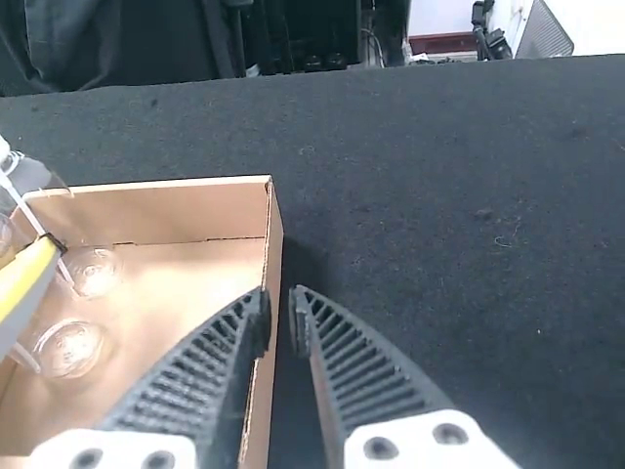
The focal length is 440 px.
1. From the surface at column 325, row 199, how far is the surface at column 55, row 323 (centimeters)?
about 18.0 cm
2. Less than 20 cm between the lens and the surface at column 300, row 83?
no
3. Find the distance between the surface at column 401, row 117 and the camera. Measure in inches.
about 13.2 in
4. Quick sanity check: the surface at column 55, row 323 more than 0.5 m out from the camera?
no
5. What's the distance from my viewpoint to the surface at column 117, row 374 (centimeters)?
about 24.0 cm
